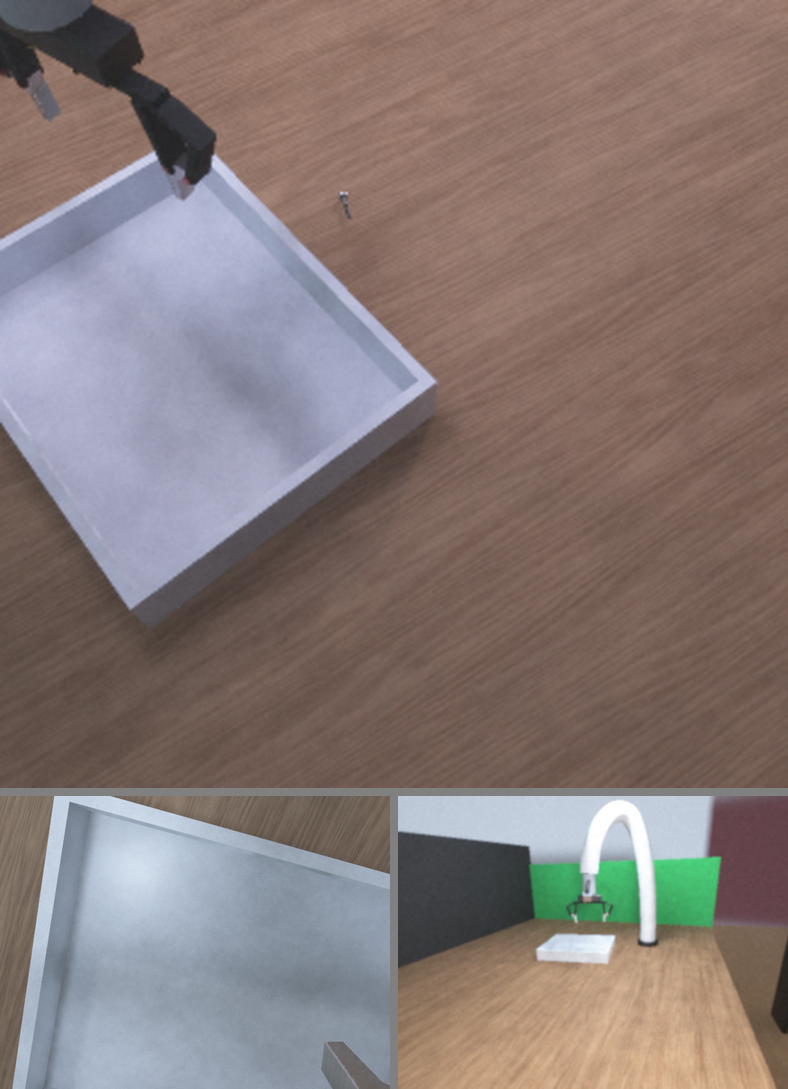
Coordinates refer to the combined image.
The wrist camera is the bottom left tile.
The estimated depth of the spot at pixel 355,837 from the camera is twenty-two centimetres.
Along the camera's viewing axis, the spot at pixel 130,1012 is twenty-four centimetres out.
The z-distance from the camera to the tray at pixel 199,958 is twenty-three centimetres.
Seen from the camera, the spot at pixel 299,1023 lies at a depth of twenty-five centimetres.
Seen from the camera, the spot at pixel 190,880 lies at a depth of twenty-two centimetres.
